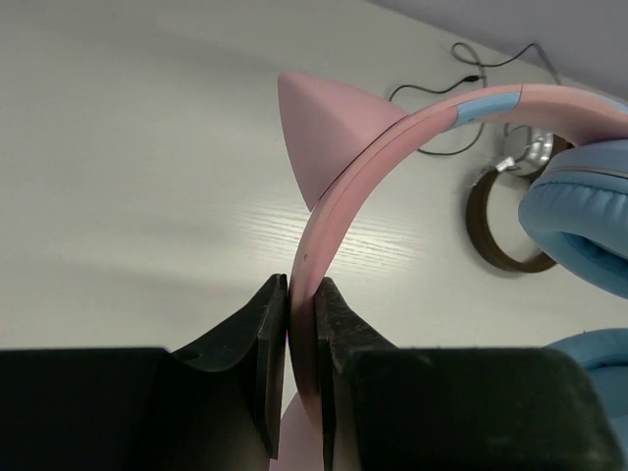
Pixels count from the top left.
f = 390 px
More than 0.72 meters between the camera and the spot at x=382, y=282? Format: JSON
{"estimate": false}
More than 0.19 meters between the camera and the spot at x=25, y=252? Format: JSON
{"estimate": true}
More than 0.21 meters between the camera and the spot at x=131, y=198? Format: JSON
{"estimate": true}
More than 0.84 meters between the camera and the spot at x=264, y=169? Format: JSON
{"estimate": false}
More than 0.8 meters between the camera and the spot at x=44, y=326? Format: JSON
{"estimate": false}
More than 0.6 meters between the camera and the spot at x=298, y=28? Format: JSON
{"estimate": false}
